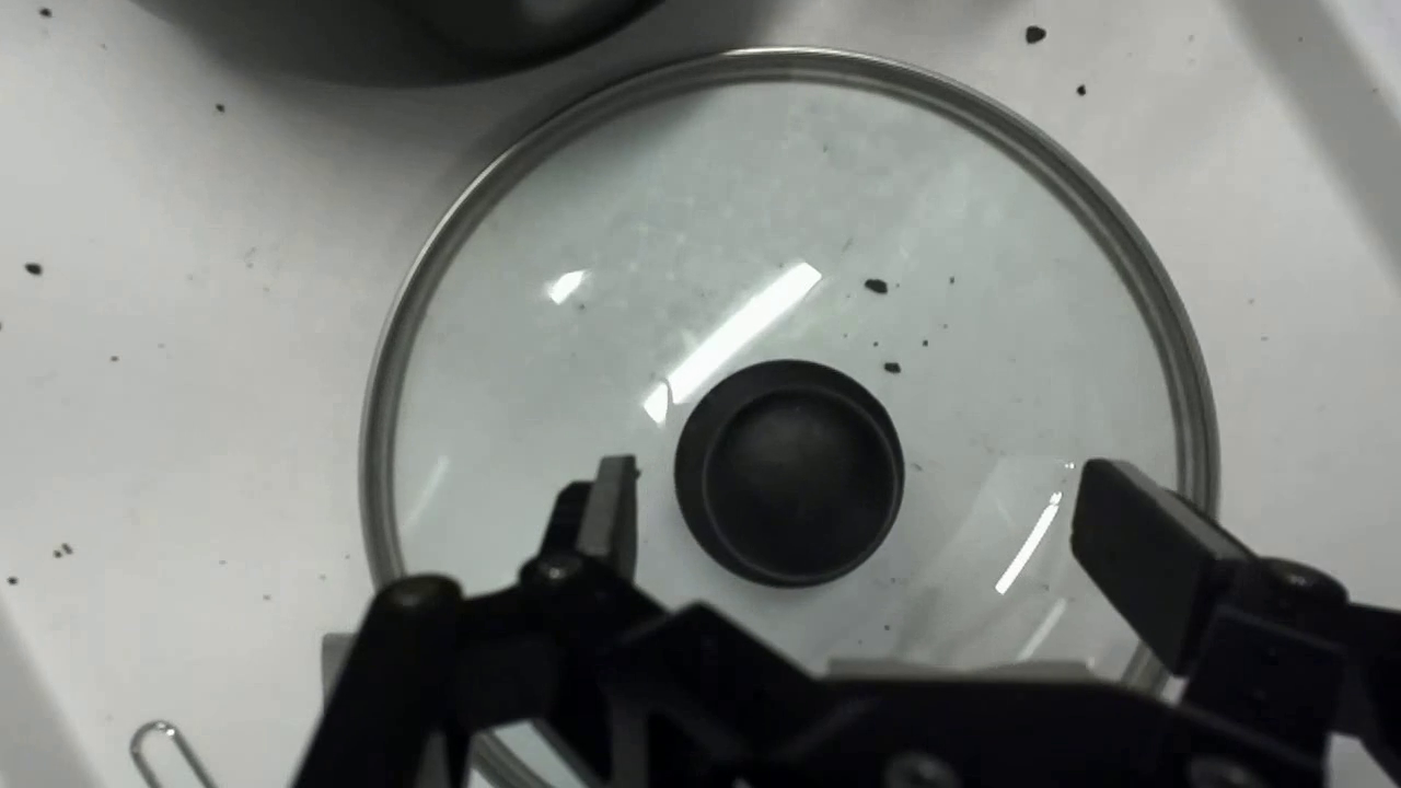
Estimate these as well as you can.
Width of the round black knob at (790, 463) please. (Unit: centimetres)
~5.6 centimetres.

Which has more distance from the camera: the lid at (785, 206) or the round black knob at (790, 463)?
The lid.

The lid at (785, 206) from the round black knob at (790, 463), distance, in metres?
~0.094 metres.

